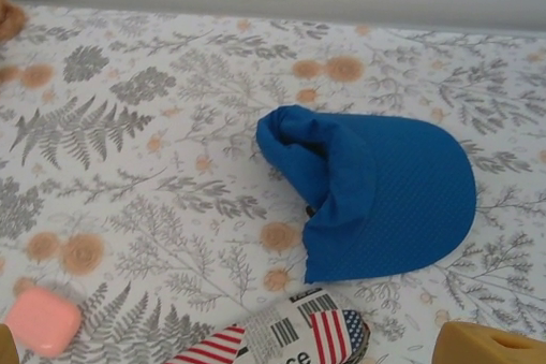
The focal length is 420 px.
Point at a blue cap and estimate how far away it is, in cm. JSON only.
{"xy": [387, 183], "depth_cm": 33.3}
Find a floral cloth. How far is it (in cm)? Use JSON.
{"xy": [108, 180], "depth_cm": 41.9}
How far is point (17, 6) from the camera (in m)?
0.557
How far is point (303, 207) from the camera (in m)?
0.380
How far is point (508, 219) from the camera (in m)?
0.353
